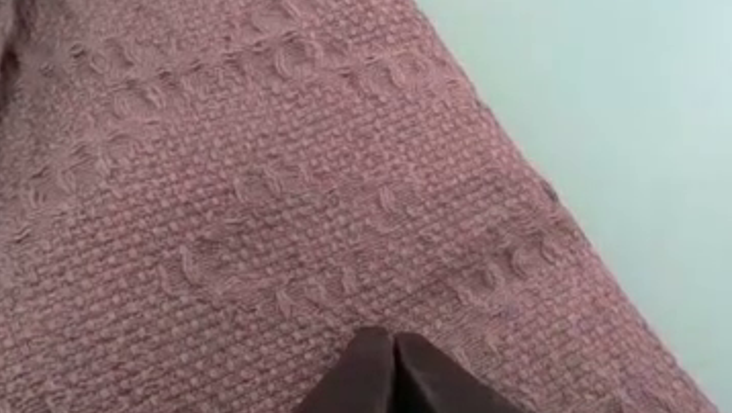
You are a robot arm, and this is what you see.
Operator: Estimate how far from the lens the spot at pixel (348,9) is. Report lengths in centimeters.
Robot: Approximately 13 cm.
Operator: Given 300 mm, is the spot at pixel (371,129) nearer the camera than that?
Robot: Yes
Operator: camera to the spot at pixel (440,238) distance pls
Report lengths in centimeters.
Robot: Roughly 11 cm from the viewpoint.
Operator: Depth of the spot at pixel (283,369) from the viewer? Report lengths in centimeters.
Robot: 10 cm or so.
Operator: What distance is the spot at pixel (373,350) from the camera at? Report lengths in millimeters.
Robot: Looks like 97 mm.
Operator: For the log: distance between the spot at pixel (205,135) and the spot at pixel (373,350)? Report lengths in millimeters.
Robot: Around 49 mm.
